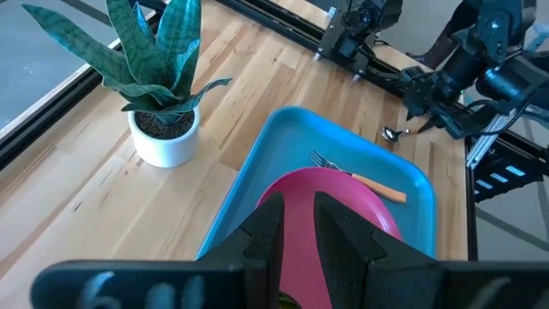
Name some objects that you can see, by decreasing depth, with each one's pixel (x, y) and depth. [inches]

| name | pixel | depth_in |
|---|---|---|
| fork with wooden handle | [319, 160] | 20.5 |
| blue tray | [284, 143] | 20.3 |
| pink plate | [302, 275] | 16.1 |
| potted snake plant | [154, 73] | 12.6 |

